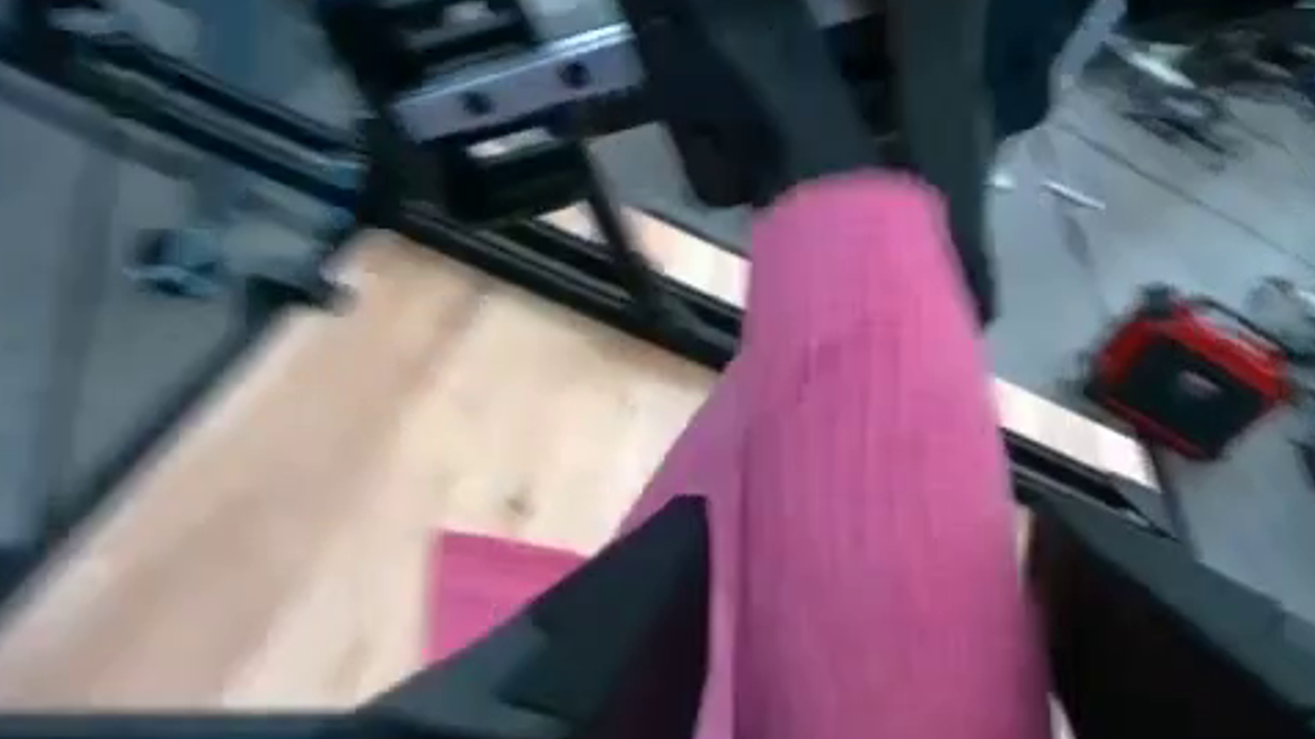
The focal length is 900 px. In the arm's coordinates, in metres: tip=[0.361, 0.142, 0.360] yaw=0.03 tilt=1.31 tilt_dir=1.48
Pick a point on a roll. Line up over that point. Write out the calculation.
Roll: pixel (864, 395)
Spot straight below the gripper: (879, 540)
Gap right in the picture ≈ -0.012 m
Gap up in the picture ≈ -0.001 m
Picture right, in the arm's axes = (cos(yaw), sin(yaw)) = (cos(0.03), sin(0.03)) = (1.000, 0.030)
Picture up, in the arm's axes = (-sin(yaw), cos(yaw)) = (-0.030, 1.000)
Move = gap right * picture right + gap up * picture up = -0.012 * (1.000, 0.030) + (-0.001) * (-0.030, 1.000) = (-0.012, -0.001) m
Goal = tip + move = (0.361, 0.142) + (-0.012, -0.001) = (0.349, 0.141) m
Length of the move = sqrt((-0.012)^2 + (-0.001)^2) = 0.012 m
Already lined up (within 0.02 m)? 0.012 < 0.02, so yes
